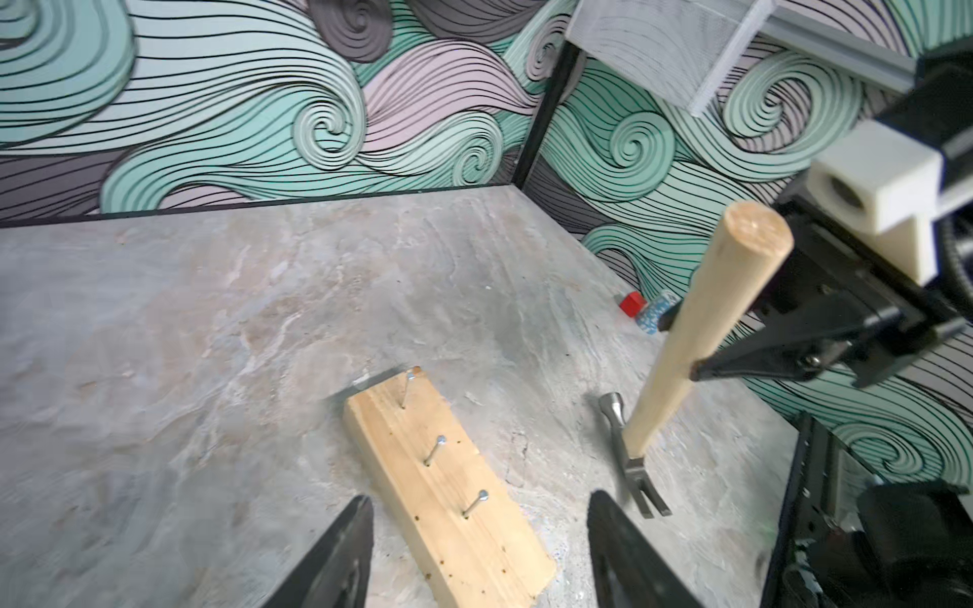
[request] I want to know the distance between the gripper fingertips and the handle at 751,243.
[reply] Around 16 cm, I'd say.
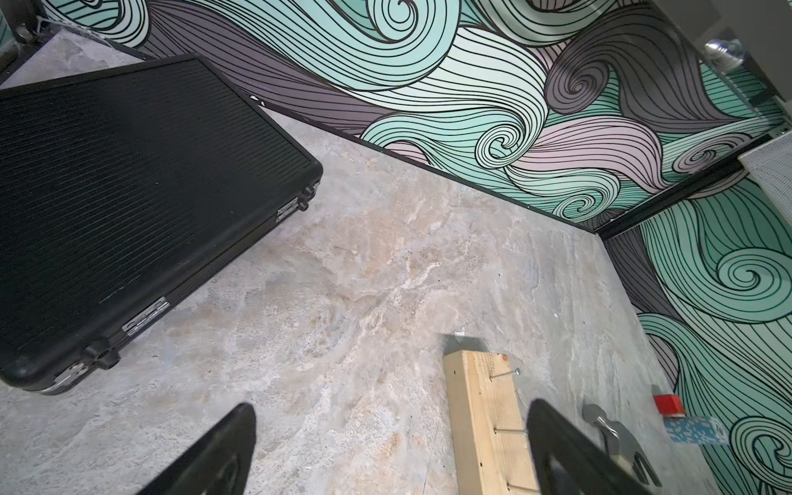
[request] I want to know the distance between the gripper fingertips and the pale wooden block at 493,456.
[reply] Around 29 cm, I'd say.
